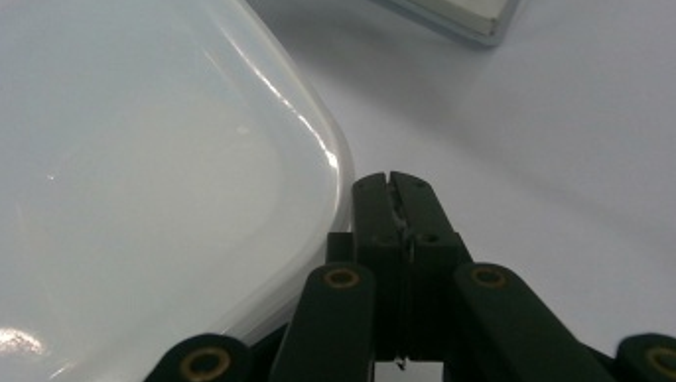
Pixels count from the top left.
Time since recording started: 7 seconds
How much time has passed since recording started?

7 seconds

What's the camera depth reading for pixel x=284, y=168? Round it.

Approximately 7 inches.

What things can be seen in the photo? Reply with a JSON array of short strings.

["black gripper", "whitish plastic container", "corner of a pale object with a grey rim", "white surface"]

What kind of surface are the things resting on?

They are on a plain, smooth white surface.

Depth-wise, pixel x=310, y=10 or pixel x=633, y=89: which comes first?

Pixel x=633, y=89 is closer to the camera.

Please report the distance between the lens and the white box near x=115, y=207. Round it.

Close to 7 inches.

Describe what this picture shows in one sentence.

A closed black robot gripper points over a white surface beside a shiny whitish plastic container, with the corner of a pale object at the top edge.

